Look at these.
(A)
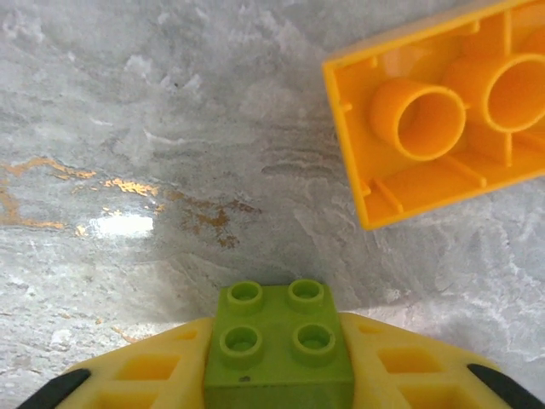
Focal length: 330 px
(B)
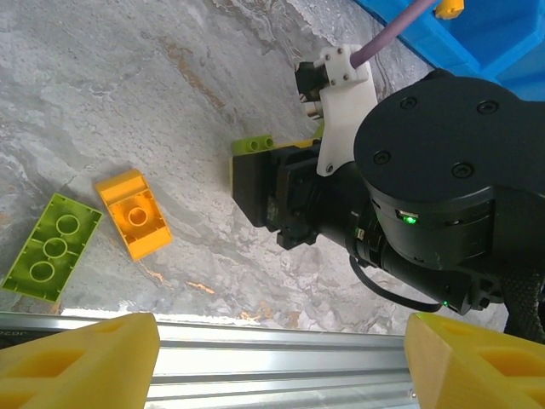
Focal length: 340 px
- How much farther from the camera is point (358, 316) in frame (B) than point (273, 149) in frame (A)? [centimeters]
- 31.7 centimeters.
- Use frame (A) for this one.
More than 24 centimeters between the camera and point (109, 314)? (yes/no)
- No.
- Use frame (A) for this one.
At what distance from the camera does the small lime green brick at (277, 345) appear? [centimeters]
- 7.8 centimeters.
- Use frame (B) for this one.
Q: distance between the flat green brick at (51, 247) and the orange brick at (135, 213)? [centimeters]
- 5.5 centimeters.
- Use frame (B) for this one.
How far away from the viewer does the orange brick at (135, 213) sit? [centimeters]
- 23.8 centimeters.
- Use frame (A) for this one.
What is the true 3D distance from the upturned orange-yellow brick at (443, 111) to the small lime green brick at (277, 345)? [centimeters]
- 6.0 centimeters.
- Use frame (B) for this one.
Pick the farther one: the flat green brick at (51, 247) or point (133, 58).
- Point (133, 58).
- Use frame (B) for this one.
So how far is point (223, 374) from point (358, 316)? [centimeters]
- 17.5 centimeters.
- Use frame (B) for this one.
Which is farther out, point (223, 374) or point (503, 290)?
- Point (223, 374).
